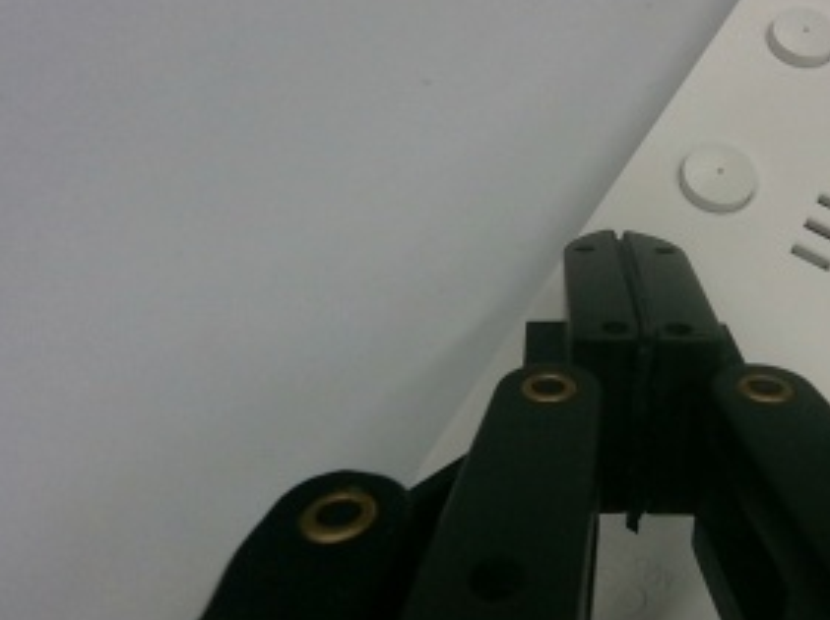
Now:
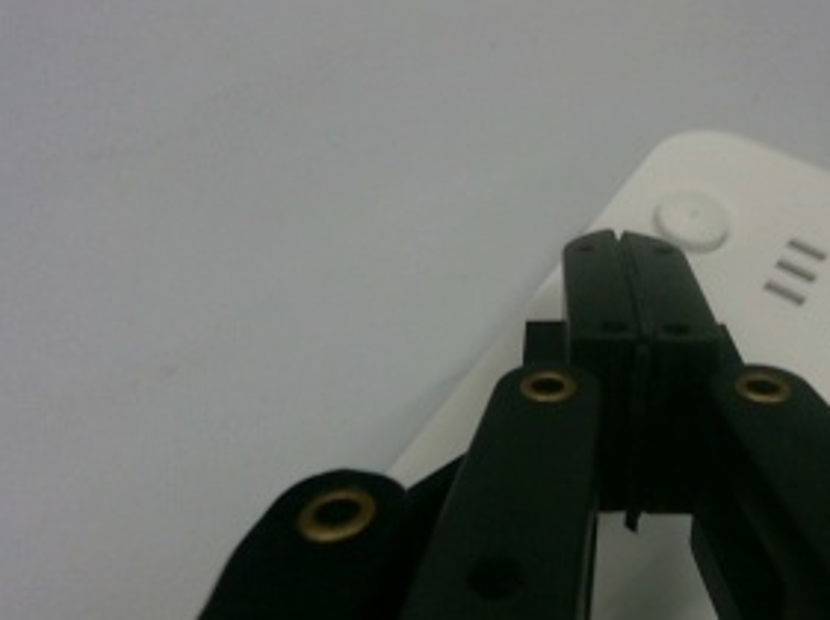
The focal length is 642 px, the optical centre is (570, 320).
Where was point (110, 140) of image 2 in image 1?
out of view
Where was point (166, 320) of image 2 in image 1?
[410, 48]
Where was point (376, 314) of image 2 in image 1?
[582, 38]
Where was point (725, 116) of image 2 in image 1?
out of view
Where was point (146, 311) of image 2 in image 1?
[391, 42]
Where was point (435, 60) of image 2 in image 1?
out of view
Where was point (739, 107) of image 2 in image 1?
out of view
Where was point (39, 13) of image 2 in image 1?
out of view
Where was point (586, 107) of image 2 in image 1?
out of view
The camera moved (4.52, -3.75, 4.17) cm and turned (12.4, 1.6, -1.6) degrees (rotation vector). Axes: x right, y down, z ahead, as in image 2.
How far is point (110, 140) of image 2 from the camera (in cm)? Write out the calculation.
Match in image 1: out of view, so can't triangulate
Depth by eye: about 18.1 cm
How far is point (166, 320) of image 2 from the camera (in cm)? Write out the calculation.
Match in image 1: (410, 48)
Lens distortion: small
With the camera's turn undone = (410, 48) rotated by (-12.4, -1.6, 1.6) degrees = (407, 195)
Shift in x = 407 - 166 = 241 px
Pixels from centre = 407 - 570 = -163 px
Depth = (focal length * move right - pixels from centre * move ahead) / shift = (642 * 4.52 - (-163) * 4.17) / 241 = (2901.84 - (-679.71)) / 241 = 3581.55 / 241 = 14.9 cm
